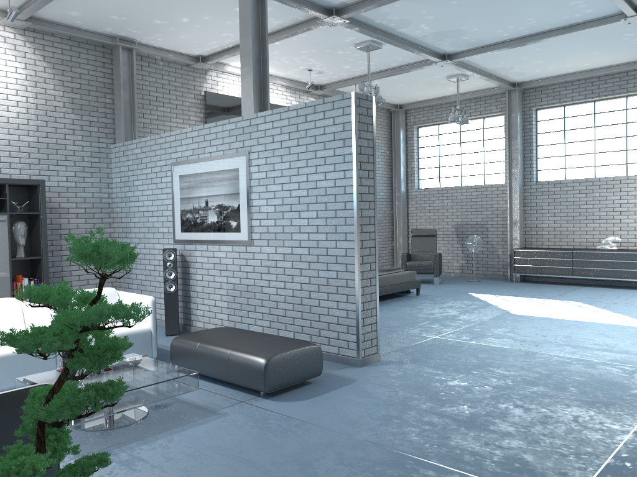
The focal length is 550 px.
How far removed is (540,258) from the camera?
34.8 ft

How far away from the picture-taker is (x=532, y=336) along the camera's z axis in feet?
20.1

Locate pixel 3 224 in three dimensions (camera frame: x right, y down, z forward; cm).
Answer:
(-366, -16, 641)

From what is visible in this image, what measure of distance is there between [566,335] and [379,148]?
24.6 ft

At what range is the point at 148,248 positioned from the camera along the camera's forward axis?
7.40 m

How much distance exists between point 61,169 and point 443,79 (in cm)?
705

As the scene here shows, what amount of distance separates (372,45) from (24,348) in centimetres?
757

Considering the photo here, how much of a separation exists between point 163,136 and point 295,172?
2.43m

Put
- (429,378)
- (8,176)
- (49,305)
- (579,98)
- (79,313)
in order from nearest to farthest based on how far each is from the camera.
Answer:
(79,313) → (49,305) → (429,378) → (8,176) → (579,98)

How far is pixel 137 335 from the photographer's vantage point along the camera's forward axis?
16.8 ft

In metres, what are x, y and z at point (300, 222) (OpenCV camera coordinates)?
(-0.18, -0.16, 5.48)

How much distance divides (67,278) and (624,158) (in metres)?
9.70

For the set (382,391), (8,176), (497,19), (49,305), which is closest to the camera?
(49,305)

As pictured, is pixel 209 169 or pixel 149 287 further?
pixel 149 287

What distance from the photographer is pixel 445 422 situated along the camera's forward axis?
12.0 feet

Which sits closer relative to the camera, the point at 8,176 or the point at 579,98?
the point at 8,176

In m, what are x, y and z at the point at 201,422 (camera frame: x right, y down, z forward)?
(-0.80, 1.25, 3.74)

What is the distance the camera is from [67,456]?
10.6 ft

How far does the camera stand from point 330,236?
5.21 meters

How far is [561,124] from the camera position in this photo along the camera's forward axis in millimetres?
10952

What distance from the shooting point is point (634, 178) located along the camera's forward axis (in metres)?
9.95

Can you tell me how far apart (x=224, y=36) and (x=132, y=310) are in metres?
6.96

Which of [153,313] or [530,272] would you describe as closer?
[153,313]
